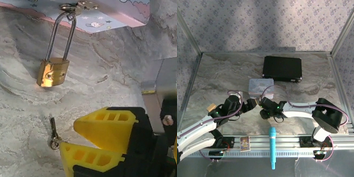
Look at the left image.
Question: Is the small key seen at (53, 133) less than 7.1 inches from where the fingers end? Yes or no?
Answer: yes

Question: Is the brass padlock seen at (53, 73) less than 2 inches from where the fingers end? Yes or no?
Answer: no

